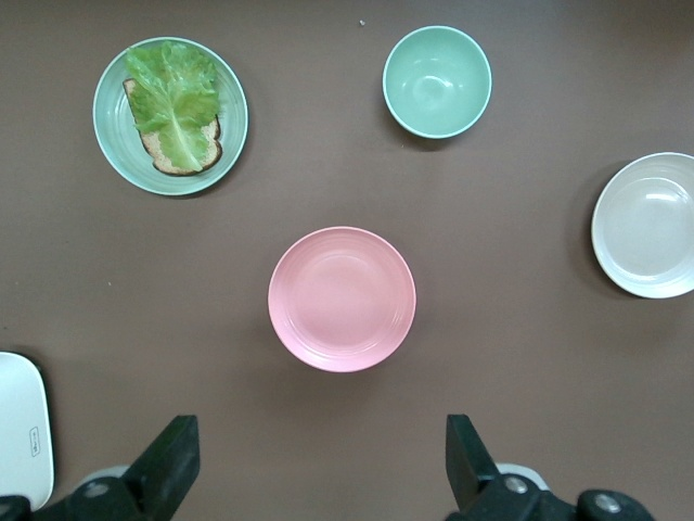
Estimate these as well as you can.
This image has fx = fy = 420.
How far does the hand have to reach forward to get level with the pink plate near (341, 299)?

42.2 centimetres.

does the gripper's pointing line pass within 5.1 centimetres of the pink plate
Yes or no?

Yes.

